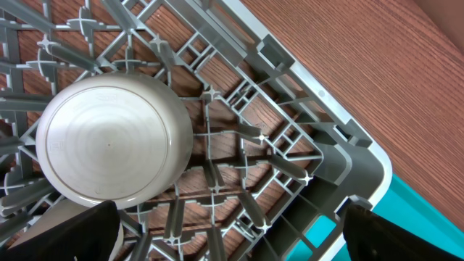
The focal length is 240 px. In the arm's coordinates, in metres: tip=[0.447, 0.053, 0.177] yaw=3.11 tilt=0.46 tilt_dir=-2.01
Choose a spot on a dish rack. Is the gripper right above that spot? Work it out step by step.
Dish rack: at (326, 177)
Where the gripper would land: (202, 155)
Error right in the picture ≈ 0.135 m
Error up in the picture ≈ -0.024 m
Picture right, in the arm's axes = (cos(yaw), sin(yaw)) = (cos(3.11), sin(3.11)) = (-1.000, 0.032)
Picture up, in the arm's axes = (-sin(yaw), cos(yaw)) = (-0.032, -1.000)
Move = error right × picture right + error up × picture up = 0.135 × (-1.000, 0.032) + (-0.024) × (-0.032, -1.000) = (-0.134, 0.028) m
New position = tip + move = (0.447, 0.053) + (-0.134, 0.028) = (0.313, 0.081) m
Length of the move = √((-0.134)² + 0.028²) = 0.137 m
Lined up (within 0.02 m)? 0.137 ≥ 0.02, so no
